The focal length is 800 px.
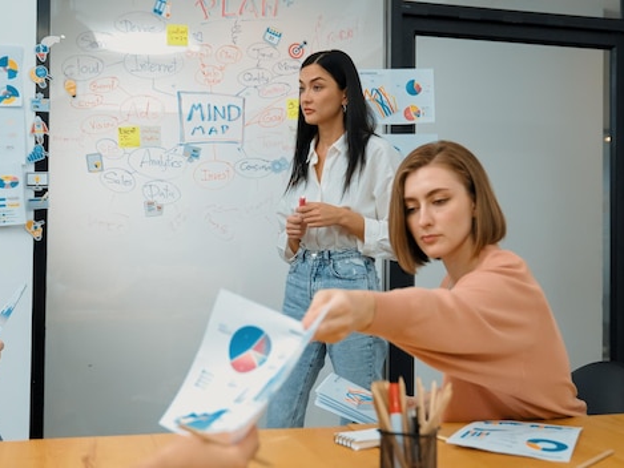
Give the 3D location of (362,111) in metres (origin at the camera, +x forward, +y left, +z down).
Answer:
(2.60, -0.16, -0.40)

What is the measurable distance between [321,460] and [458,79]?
2.53 m

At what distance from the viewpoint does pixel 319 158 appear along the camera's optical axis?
2.66m

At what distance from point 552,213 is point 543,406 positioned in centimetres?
223

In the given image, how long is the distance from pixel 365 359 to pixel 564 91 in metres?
1.80

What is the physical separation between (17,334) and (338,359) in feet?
3.89

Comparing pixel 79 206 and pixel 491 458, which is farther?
pixel 79 206

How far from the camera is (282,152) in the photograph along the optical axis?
3.10 metres

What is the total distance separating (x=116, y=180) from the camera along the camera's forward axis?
9.71 feet

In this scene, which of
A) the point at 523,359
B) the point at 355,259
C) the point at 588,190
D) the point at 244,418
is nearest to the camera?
the point at 244,418

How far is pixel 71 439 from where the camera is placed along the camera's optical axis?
1.26 metres

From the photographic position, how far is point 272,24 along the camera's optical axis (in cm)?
312

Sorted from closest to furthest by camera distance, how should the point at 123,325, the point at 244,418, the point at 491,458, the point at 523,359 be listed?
1. the point at 244,418
2. the point at 491,458
3. the point at 523,359
4. the point at 123,325

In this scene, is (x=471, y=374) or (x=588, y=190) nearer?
(x=471, y=374)

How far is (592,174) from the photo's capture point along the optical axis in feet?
11.8

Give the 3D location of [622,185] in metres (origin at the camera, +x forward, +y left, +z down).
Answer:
(3.60, -1.41, -0.22)

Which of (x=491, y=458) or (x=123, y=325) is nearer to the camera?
(x=491, y=458)

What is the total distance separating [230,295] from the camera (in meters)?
0.85

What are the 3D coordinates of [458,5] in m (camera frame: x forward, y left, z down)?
(3.35, -0.62, -0.96)

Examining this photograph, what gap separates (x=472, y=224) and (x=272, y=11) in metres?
1.81

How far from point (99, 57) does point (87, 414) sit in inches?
51.9

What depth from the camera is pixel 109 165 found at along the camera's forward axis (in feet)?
9.69

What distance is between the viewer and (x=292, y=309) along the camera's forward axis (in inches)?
99.7
